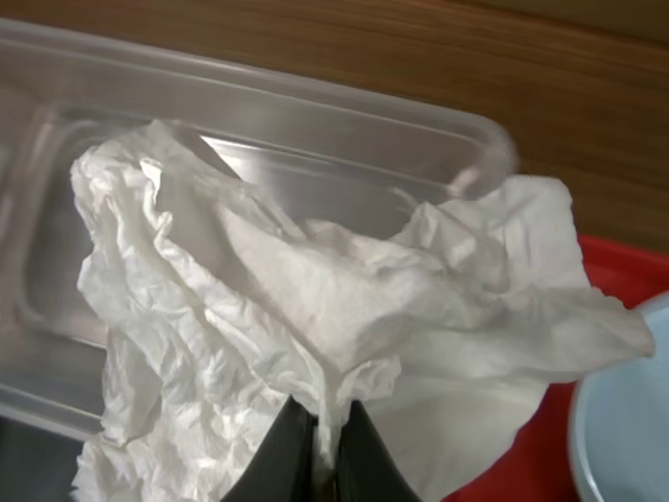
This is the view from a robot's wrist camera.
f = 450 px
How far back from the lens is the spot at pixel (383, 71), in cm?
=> 31.5 cm
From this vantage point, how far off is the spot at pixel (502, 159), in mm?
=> 198 mm
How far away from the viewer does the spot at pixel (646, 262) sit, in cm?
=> 27.6 cm
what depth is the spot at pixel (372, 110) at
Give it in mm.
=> 207 mm
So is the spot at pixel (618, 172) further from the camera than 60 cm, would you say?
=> Nope
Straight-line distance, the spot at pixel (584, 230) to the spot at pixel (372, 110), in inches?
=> 6.9 in
